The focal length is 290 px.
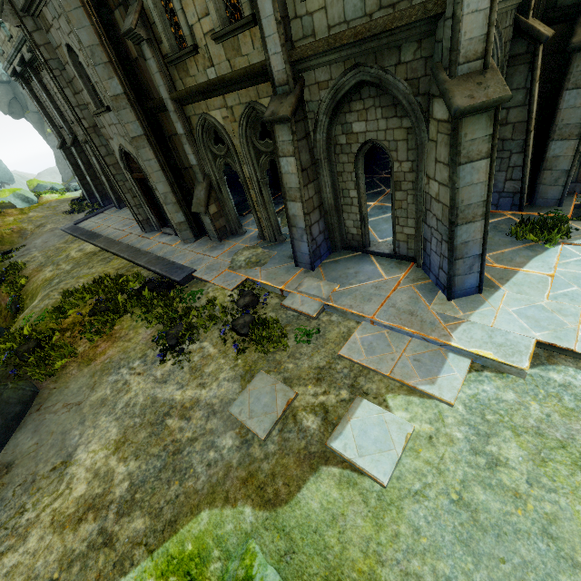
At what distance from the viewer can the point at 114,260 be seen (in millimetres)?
13133

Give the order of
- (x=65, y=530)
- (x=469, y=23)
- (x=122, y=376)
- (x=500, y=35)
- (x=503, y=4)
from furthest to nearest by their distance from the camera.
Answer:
1. (x=122, y=376)
2. (x=500, y=35)
3. (x=503, y=4)
4. (x=65, y=530)
5. (x=469, y=23)

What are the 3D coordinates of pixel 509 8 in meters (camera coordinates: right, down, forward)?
(4.30, -5.52, 5.69)

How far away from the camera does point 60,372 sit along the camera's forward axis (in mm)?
8086

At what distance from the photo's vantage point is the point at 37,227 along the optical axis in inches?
824

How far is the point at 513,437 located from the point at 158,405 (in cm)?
657

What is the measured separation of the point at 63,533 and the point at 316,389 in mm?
4840

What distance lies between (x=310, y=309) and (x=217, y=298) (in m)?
2.98

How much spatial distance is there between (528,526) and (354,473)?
81.7 inches

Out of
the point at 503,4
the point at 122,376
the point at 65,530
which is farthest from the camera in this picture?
the point at 122,376

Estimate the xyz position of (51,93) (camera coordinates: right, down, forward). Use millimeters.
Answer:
(-15182, -12474, 18438)

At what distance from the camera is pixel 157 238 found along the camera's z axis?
1383 cm

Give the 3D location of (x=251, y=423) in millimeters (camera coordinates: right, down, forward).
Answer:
(-703, 2423, 5293)

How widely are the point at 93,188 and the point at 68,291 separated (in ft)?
50.5

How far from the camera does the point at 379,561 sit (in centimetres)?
356

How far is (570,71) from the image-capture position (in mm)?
6676

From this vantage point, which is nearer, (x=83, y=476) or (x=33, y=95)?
(x=83, y=476)

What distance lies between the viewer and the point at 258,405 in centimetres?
552

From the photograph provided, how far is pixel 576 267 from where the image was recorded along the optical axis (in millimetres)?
6176

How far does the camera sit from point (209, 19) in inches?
271

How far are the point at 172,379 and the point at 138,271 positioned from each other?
18.6 feet

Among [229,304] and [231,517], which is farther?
[229,304]
